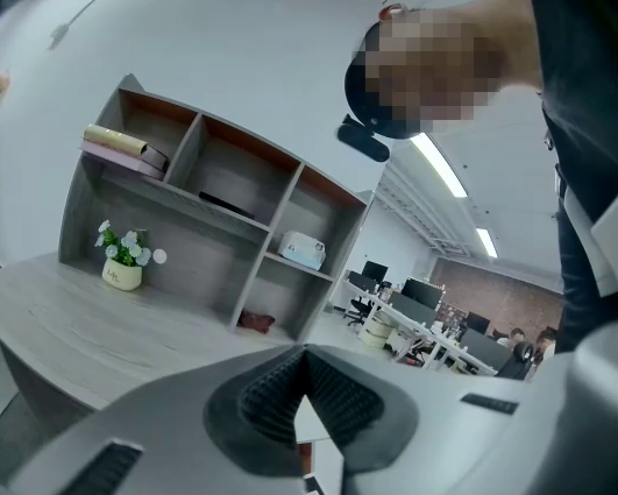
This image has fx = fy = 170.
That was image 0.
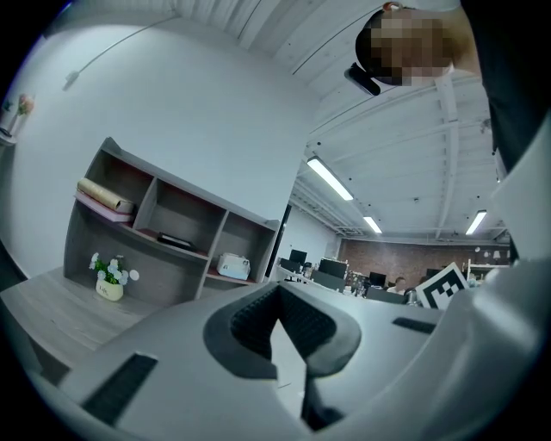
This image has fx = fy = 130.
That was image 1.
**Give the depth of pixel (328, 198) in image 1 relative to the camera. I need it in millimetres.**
3118 mm.

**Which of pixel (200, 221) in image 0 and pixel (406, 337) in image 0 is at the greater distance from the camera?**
Pixel (406, 337) in image 0.

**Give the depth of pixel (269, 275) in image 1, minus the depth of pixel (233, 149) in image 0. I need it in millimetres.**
2942 mm.

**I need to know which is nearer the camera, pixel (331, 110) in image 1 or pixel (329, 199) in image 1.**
Pixel (331, 110) in image 1.

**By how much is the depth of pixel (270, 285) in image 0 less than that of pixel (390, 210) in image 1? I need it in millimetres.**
1947 mm.

